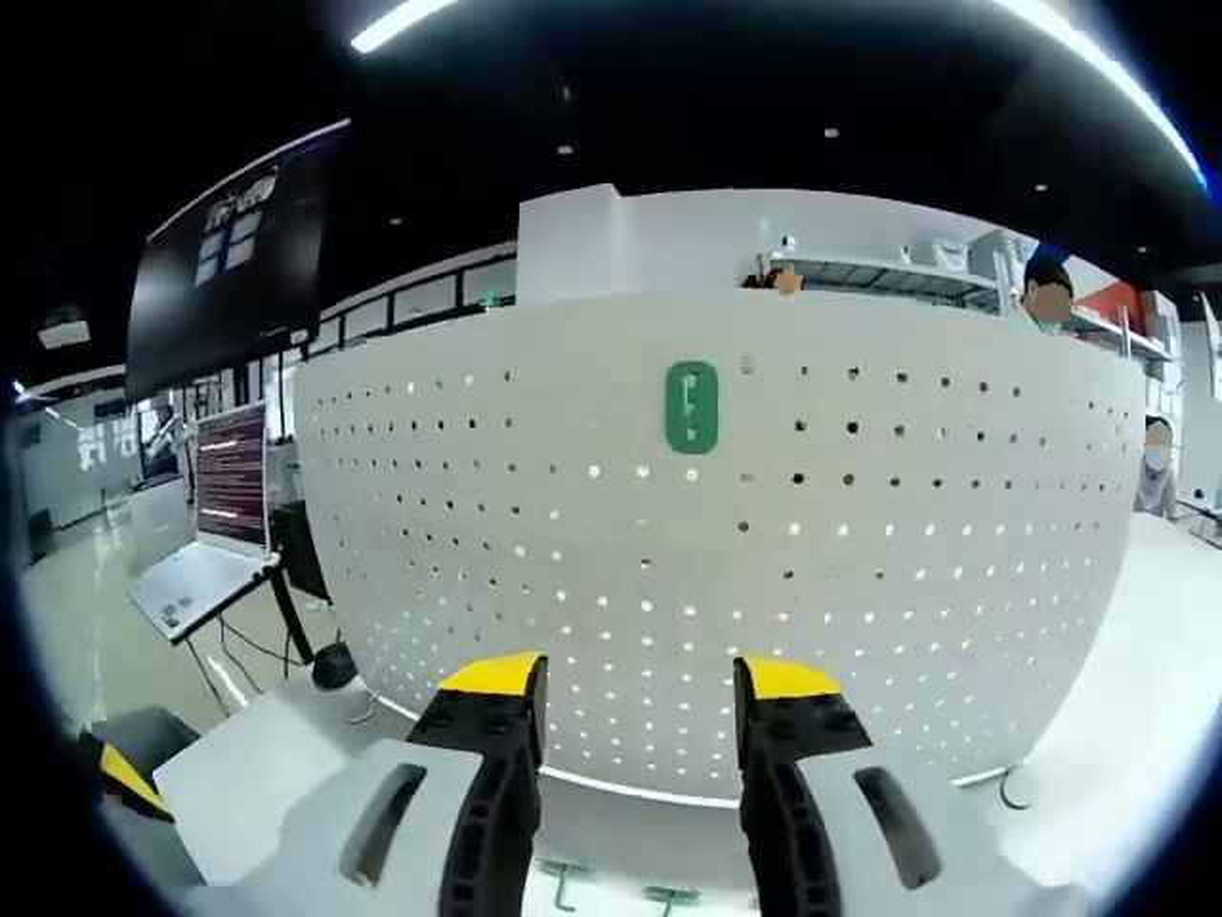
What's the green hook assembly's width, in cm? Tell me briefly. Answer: Edge to edge, the green hook assembly spans 2.5 cm.
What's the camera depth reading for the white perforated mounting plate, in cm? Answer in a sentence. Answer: The white perforated mounting plate has a depth from the camera of 17.1 cm.
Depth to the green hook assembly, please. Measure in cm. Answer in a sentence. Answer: The distance between the camera and the green hook assembly comes out to 18.8 cm.
